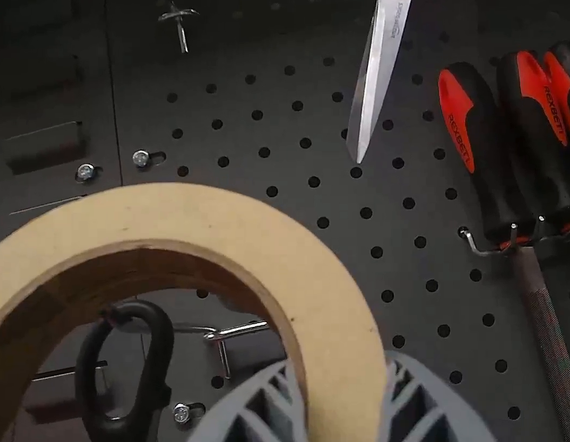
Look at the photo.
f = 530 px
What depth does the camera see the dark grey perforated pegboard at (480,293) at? 279 mm.
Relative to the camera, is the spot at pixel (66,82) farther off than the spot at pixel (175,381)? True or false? True.
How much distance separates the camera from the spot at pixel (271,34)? 338 mm.
